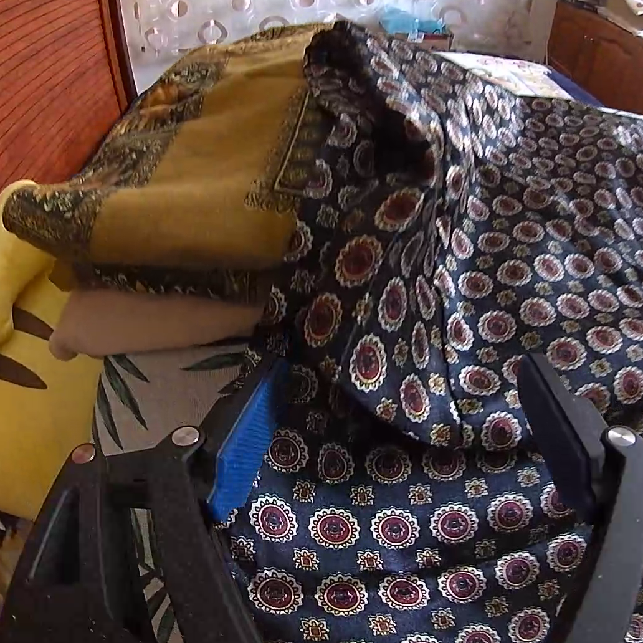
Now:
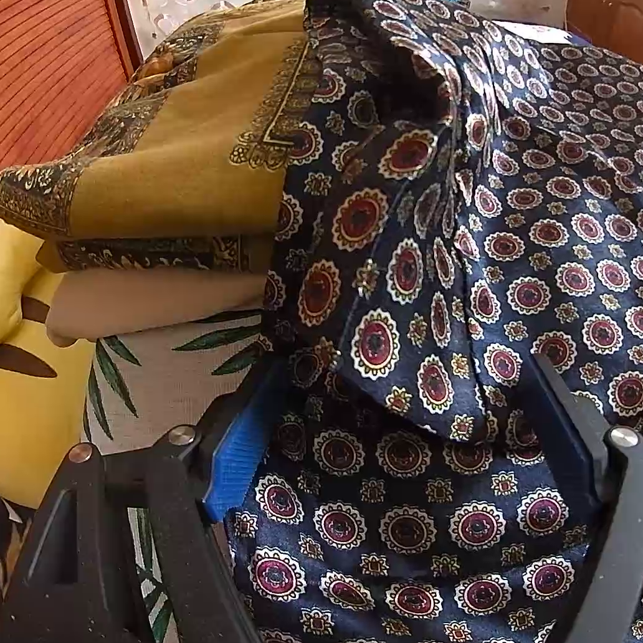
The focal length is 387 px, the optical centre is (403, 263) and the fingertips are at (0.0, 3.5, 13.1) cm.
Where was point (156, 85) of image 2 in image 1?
[162, 117]
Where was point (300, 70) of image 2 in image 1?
[302, 120]
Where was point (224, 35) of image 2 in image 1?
[228, 75]
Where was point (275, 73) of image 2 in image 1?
[279, 122]
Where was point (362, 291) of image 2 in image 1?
[360, 319]
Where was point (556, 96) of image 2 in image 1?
[525, 144]
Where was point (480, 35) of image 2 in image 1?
[463, 87]
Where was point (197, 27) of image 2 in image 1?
[201, 61]
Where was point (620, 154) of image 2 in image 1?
[581, 196]
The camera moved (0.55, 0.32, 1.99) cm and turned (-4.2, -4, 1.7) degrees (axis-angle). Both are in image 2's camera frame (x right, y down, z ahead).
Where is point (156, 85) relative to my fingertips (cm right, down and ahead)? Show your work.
Same point in image 1: (162, 117)
Lens distortion: too large to triangulate
Depth: about 16.2 cm
Right of the camera: about -13.5 cm
Down from the camera: about -9.7 cm
Offset = (right, down, depth) - fingertips = (-13.5, -9.7, 16.2) - (0.0, 3.5, 13.1) = (-13.5, -13.2, 3.1) cm
Between the fingers? no
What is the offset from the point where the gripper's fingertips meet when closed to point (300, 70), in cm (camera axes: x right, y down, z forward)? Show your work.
Same point in image 1: (302, 120)
Lens distortion: too large to triangulate
Depth: about 13.7 cm
Right of the camera: about -4.1 cm
Down from the camera: about -7.7 cm
Offset = (right, down, depth) - fingertips = (-4.1, -7.7, 13.7) - (0.0, 3.5, 13.1) = (-4.1, -11.2, 0.6) cm
Between the fingers? no
